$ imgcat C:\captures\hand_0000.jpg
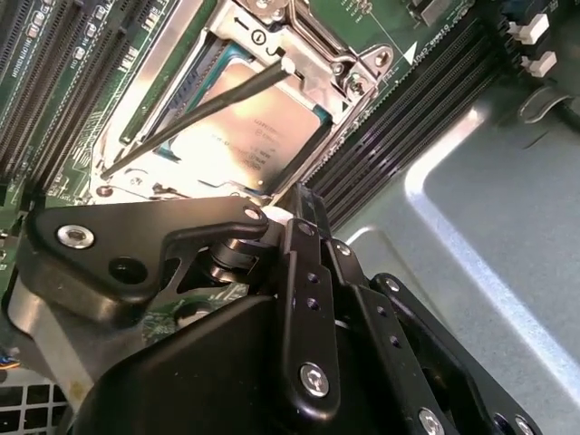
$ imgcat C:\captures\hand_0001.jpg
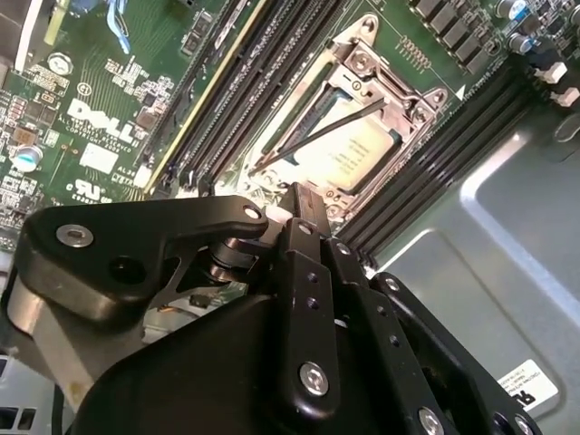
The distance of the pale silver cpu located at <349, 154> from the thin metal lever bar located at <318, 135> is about 2 centimeters.
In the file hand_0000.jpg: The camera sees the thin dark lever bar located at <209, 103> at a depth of 11 centimeters.
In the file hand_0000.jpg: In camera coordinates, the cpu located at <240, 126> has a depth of 12 centimeters.
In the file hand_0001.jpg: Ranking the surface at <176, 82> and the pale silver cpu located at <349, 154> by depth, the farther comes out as the pale silver cpu located at <349, 154>.
